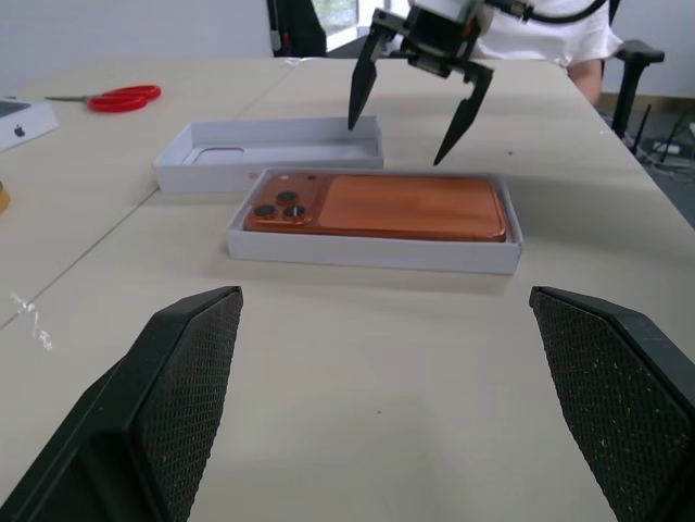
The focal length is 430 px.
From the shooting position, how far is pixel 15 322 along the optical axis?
22.8 centimetres

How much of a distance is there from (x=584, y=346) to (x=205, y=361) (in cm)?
7.1

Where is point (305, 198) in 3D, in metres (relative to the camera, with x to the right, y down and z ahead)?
(-0.028, -0.042, 0.279)

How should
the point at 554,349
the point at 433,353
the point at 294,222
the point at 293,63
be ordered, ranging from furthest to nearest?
the point at 293,63
the point at 294,222
the point at 433,353
the point at 554,349

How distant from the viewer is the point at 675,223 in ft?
0.93

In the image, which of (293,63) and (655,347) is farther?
(293,63)

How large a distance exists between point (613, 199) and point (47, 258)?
0.39 m

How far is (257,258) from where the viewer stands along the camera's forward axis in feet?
0.86

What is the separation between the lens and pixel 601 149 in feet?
1.25

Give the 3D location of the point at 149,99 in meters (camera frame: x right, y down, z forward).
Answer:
(-0.256, -0.211, 0.545)

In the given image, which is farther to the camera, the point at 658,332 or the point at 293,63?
the point at 293,63

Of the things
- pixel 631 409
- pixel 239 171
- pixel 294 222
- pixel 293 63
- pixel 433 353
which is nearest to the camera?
pixel 631 409

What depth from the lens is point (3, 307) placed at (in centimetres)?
23.7

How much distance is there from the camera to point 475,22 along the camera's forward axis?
0.28m

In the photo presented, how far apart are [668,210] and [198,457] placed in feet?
1.12

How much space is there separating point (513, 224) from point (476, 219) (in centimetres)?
2.1

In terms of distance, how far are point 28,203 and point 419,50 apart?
32.2 cm

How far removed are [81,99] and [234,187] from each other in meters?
0.38

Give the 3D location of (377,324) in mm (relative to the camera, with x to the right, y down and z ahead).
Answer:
(14, 31, 215)

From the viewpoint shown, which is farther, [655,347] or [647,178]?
[647,178]

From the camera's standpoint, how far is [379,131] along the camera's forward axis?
38.1cm

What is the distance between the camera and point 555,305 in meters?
0.09

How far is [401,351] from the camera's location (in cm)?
19.9
